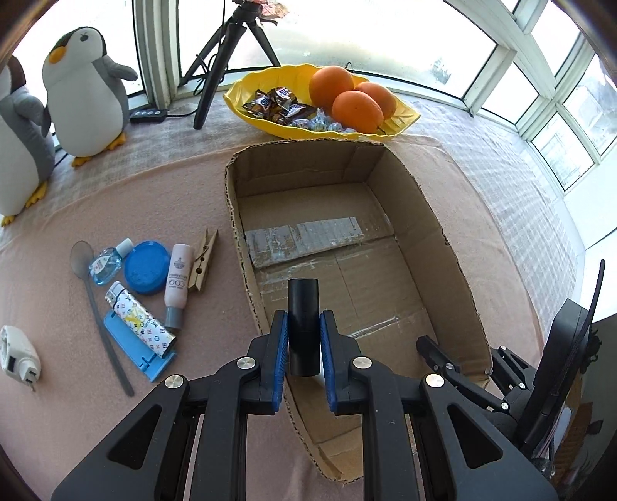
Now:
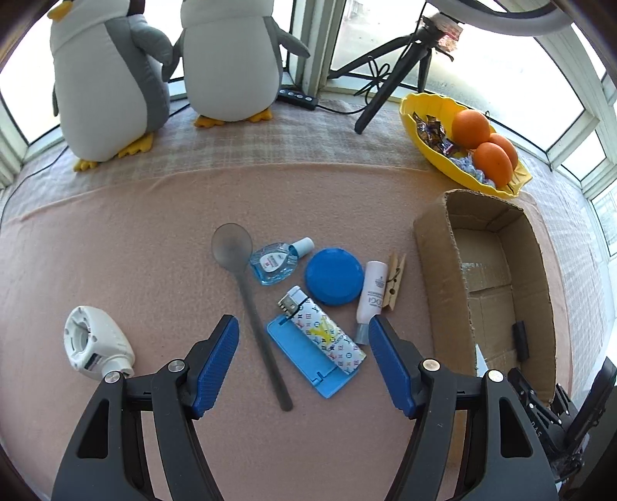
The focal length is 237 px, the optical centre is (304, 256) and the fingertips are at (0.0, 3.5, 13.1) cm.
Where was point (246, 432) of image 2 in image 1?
[109, 418]
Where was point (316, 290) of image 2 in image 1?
[130, 281]
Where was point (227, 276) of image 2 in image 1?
[82, 285]
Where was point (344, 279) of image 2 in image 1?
[152, 267]
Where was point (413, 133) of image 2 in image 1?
[234, 110]
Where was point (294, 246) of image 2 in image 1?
[116, 248]
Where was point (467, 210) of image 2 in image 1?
[293, 165]
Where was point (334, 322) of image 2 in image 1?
[145, 308]
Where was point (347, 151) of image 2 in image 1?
[181, 149]
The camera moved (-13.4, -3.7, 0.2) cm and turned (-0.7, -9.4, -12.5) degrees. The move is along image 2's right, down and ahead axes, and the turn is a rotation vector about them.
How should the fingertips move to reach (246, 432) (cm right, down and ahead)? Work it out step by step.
Same point in image 1: (109, 418)
Lens distortion: too large to triangulate
Depth by eye ≈ 14.7 cm
Right of the camera ≈ -4.6 cm
Down from the camera ≈ 14.2 cm
Offset = (right, down, depth) - fingertips = (-4.6, 14.2, 14.7) - (0.0, 3.5, 13.1) = (-4.6, 10.7, 1.6) cm
Between the fingers? no
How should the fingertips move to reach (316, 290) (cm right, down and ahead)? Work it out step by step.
Same point in image 1: (130, 281)
Lens distortion: too large to triangulate
Depth by eye ≈ 18.7 cm
Right of the camera = (x - centre x) * depth / focal length = (316 - 304) * 18.7 / 237 = 0.9 cm
Down from the camera = (y - centre y) * depth / focal length = (290 - 256) * 18.7 / 237 = 2.7 cm
Offset = (right, down, depth) - fingertips = (0.9, 2.7, 18.7) - (0.0, 3.5, 13.1) = (0.9, -0.8, 5.6) cm
Between the fingers? no
